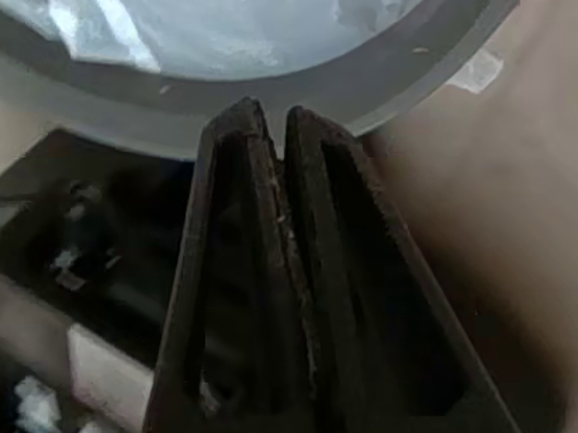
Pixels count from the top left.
(1) What's the range from the camera to the surface at <54, 380>, in centimetres? Roughly is fine. Answer in a sentence.
Solution: The z-distance from the camera to the surface at <54, 380> is 54 centimetres.
(2) Not the pixel distance, the real one: how far is the surface at <243, 70> from the surface at <54, 380>, in centimetres? Roughly is fine. Answer in a sentence.
Solution: The direct distance between the surface at <243, 70> and the surface at <54, 380> works out to 34 centimetres.
(3) Less than 10 centimetres from the camera: is that where the surface at <394, 61> is?
Solution: nope
(4) Distance from the surface at <450, 41> to the surface at <18, 242>, in centimetres? Roughly is fine. Answer in a sentence.
Solution: The estimated distance from the surface at <450, 41> to the surface at <18, 242> is 35 centimetres.
(5) What's the distance to the surface at <549, 44> from the camera position, in centimetres? Roughly is fine. Answer in a sentence.
Solution: Seen from the camera, the surface at <549, 44> lies at a depth of 52 centimetres.
(6) What's the z-distance of the surface at <484, 242> from the camera, in centimetres? Roughly is fine. Answer in a sentence.
Solution: Measured from the camera, the surface at <484, 242> is 66 centimetres away.
(7) Where along the depth axis is the surface at <243, 70>, counting from the camera, in centimetres? Roughly is fine. Answer in a sentence.
Solution: Seen from the camera, the surface at <243, 70> lies at a depth of 25 centimetres.
(8) In three-dimensional space, how far apart are the surface at <394, 61> and the surface at <484, 242>, in centimetres? Roughly is fine. Answer in a sentence.
Solution: The Euclidean distance from the surface at <394, 61> to the surface at <484, 242> measures 46 centimetres.
